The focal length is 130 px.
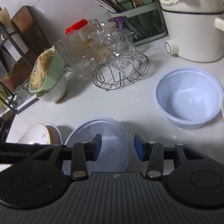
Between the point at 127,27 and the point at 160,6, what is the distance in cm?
15.0

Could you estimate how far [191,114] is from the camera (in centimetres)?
19.4

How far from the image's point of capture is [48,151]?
0.080 meters

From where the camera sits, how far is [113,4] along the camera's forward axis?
0.295 m

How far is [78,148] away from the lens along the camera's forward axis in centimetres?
8.7

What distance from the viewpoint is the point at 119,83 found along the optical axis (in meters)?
0.321

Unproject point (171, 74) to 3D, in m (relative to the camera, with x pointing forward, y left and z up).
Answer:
(0.211, -0.110, 0.069)

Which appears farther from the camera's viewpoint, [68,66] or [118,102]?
[68,66]

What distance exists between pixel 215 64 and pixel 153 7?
264 millimetres

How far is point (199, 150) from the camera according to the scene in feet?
0.510

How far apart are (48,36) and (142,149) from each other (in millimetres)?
573

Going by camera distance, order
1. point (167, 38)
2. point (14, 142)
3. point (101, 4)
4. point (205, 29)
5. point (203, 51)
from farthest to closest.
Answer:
point (14, 142) → point (167, 38) → point (101, 4) → point (203, 51) → point (205, 29)

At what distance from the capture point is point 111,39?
0.228 m

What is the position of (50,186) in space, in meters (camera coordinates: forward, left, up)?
(0.046, 0.028, -0.034)

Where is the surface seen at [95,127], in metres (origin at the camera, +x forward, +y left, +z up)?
(0.196, 0.026, -0.024)

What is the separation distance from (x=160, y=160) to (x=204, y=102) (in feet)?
0.634

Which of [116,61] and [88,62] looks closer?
[116,61]

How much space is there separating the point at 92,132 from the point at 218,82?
0.226 meters

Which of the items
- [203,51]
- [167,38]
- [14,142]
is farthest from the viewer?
[14,142]

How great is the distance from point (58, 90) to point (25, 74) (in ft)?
0.964

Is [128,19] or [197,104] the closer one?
[197,104]

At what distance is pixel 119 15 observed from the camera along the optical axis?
1.045 ft

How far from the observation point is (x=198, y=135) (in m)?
0.169
